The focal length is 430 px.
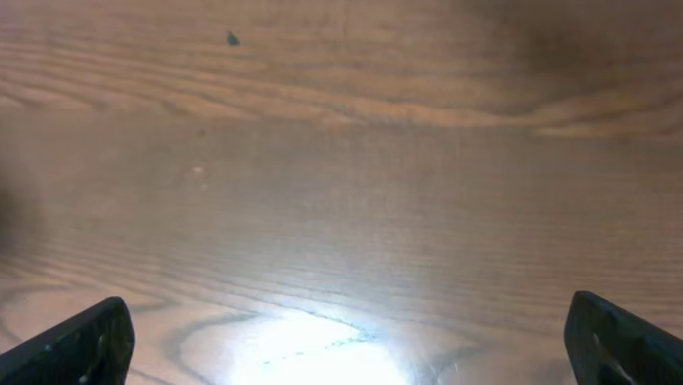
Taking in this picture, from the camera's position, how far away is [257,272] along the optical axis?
15.63 inches

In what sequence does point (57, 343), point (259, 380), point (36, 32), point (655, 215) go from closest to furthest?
point (57, 343), point (655, 215), point (259, 380), point (36, 32)

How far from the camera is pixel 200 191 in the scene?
16.20 inches

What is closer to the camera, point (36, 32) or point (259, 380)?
point (259, 380)

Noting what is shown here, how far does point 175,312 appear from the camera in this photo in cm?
41.0

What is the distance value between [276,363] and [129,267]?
0.564 ft

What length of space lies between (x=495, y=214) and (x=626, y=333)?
0.295 metres

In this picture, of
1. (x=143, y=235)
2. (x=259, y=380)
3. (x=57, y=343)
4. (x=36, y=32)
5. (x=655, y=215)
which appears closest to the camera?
(x=57, y=343)

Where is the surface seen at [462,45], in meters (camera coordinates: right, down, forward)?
(0.106, -0.129, 0.371)

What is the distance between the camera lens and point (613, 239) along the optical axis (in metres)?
0.342

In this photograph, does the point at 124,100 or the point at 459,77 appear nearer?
the point at 459,77

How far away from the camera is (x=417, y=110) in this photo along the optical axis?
376 millimetres

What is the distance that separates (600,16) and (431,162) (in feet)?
0.608

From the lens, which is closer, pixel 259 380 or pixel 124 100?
pixel 259 380

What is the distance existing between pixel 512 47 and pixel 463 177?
12.0 centimetres

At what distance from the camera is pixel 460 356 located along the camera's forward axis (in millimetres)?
360

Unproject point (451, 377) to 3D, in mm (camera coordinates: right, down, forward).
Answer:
(91, 153, 361)

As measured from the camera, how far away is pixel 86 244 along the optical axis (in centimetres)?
43.3

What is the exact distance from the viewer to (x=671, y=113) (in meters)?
0.338

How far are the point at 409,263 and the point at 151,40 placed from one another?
0.337 m

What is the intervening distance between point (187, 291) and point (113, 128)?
0.600ft

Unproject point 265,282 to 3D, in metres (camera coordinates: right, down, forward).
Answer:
(-0.069, 0.081, 0.395)

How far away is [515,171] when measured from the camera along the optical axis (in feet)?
1.176
